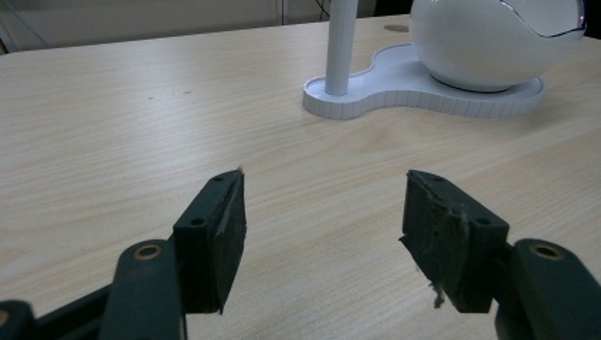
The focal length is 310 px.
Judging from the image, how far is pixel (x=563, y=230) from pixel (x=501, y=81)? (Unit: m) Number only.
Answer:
0.139
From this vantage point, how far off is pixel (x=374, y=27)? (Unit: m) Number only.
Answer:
0.505
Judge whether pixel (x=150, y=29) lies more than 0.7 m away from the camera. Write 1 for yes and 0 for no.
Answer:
1
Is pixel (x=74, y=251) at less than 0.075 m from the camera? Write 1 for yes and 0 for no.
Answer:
0
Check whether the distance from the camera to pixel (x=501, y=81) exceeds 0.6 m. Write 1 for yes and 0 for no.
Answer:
0
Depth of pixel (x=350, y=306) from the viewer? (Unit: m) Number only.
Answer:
0.130
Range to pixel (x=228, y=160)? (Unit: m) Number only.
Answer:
0.209
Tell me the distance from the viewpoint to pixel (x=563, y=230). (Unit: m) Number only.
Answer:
0.167
